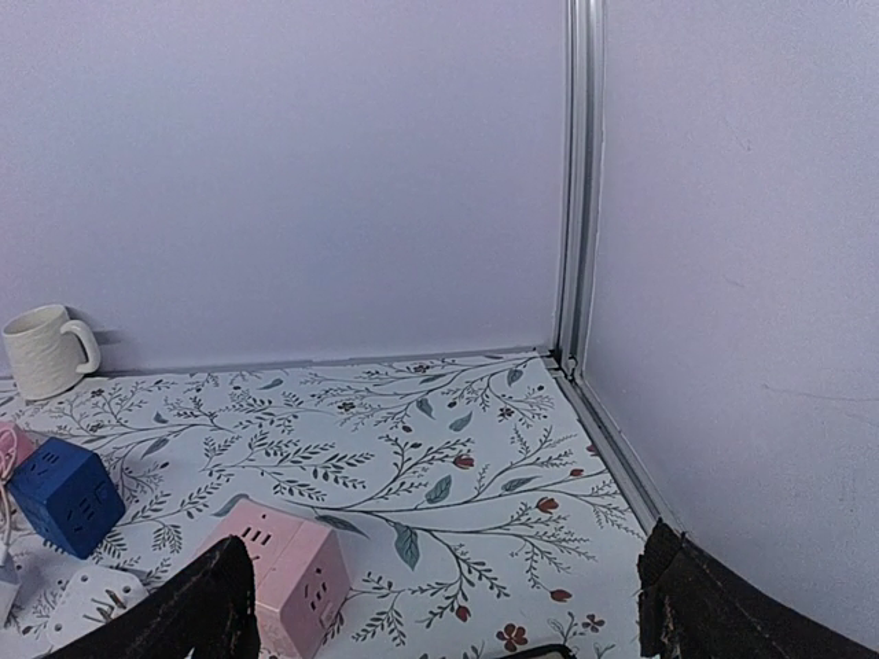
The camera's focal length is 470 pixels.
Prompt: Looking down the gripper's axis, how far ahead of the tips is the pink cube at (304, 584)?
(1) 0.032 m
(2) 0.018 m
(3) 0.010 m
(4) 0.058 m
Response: 4

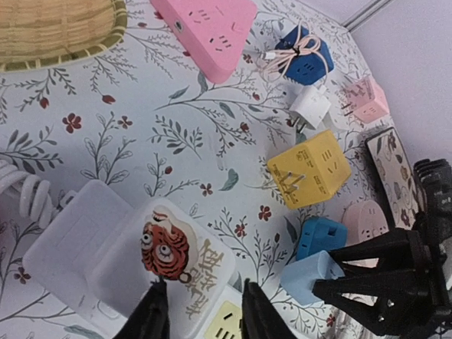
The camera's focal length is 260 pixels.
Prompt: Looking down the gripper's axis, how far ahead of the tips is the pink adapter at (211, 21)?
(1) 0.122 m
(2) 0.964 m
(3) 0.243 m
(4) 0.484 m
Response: 3

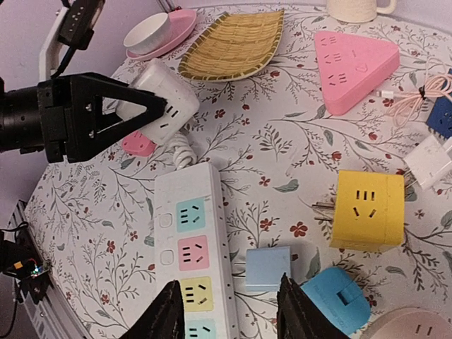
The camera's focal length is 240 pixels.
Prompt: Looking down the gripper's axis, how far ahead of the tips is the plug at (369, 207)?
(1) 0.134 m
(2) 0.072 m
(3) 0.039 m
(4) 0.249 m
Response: 2

